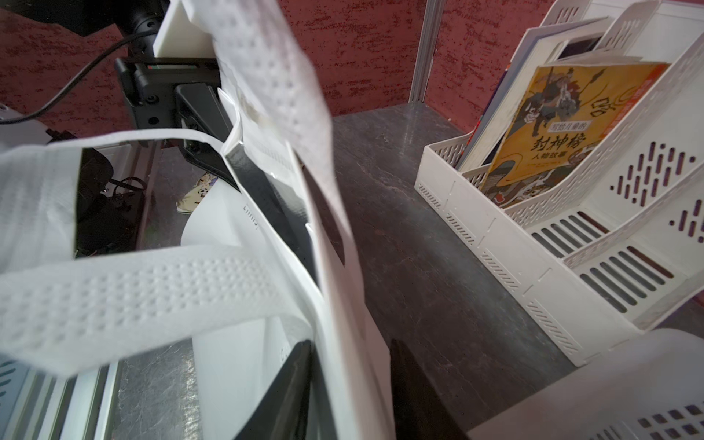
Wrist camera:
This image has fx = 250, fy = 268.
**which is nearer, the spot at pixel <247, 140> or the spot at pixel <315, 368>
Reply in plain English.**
Going with the spot at pixel <315, 368>.

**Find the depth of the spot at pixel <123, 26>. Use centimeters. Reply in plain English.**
20.5 cm.

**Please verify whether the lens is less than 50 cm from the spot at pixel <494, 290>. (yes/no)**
Yes.

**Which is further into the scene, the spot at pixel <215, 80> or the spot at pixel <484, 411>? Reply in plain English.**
The spot at pixel <484, 411> sits farther back.

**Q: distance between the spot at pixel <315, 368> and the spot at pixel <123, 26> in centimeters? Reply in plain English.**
Roughly 28.9 cm in a straight line.

